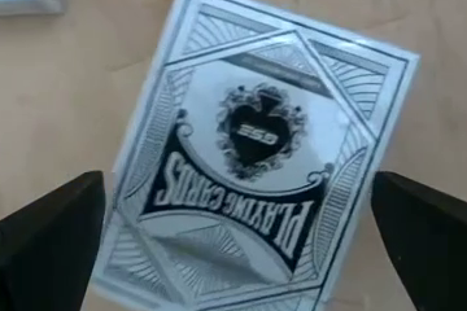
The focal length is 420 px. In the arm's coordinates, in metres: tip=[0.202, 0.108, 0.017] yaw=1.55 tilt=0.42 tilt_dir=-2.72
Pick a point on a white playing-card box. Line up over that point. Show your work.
White playing-card box: at (251, 160)
Where the gripper would land: (243, 185)
Offset right in the picture ~ 0.002 m
Offset up in the picture ~ 0.007 m
Picture right, in the arm's axes = (cos(yaw), sin(yaw)) = (cos(1.55), sin(1.55)) = (0.021, 1.000)
Picture up, in the arm's axes = (-sin(yaw), cos(yaw)) = (-1.000, 0.021)
Move = offset right * picture right + offset up * picture up = 0.002 * (0.021, 1.000) + 0.007 * (-1.000, 0.021) = (-0.007, 0.002) m
New position = tip + move = (0.202, 0.108) + (-0.007, 0.002) = (0.195, 0.110) m
Length of the move = sqrt((-0.007)**2 + 0.002**2) = 0.007 m
Lined up before the move (within 0.02 m)? 0.007 < 0.02, so yes
